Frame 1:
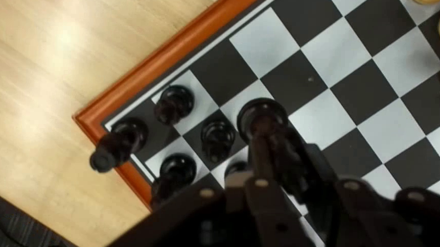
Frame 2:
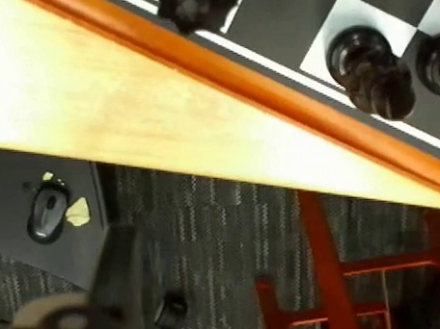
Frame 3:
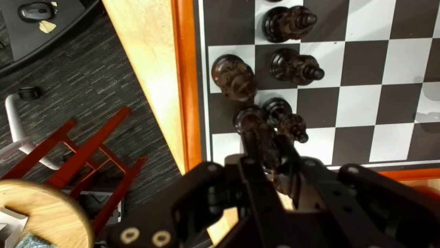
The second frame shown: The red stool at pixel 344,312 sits 40.9 inches from the camera.
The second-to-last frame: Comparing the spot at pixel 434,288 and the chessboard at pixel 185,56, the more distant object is the spot at pixel 434,288.
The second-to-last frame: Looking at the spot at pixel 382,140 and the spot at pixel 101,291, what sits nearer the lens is the spot at pixel 101,291.
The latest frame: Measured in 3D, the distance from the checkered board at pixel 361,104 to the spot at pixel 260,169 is 6.6 inches.
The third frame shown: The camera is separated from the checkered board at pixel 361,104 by 9.4 inches.
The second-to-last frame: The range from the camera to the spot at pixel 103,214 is 52.2 inches.
